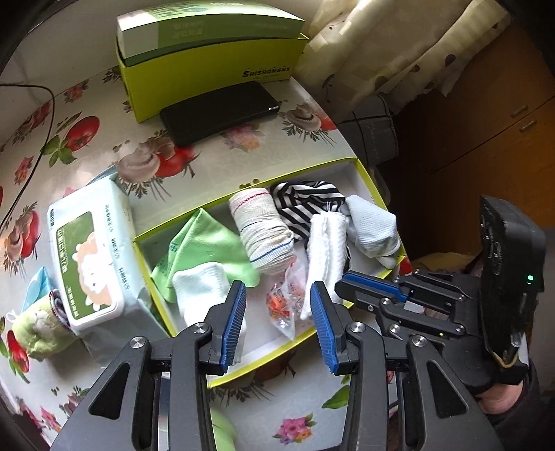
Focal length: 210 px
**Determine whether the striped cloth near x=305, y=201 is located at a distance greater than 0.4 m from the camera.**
no

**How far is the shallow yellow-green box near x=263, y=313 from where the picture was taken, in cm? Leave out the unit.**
21.0

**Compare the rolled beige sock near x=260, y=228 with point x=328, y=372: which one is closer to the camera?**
rolled beige sock near x=260, y=228

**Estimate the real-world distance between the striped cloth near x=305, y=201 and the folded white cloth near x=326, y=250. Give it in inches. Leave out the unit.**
2.5

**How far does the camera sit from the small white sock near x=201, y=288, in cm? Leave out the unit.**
15.7

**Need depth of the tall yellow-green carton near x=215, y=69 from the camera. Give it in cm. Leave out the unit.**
21.7

